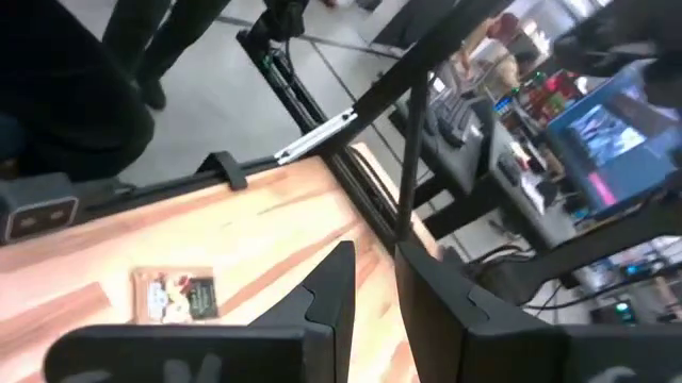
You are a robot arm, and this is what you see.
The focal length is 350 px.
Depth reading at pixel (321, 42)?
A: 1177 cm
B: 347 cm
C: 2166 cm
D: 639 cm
B

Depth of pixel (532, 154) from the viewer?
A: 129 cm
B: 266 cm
A

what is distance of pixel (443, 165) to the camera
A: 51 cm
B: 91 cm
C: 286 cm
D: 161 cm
B

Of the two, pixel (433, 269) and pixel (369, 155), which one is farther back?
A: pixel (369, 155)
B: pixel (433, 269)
A

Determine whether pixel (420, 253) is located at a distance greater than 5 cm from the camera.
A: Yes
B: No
A

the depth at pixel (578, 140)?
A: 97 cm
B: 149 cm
A

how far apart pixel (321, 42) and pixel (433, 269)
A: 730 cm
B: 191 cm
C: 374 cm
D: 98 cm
C

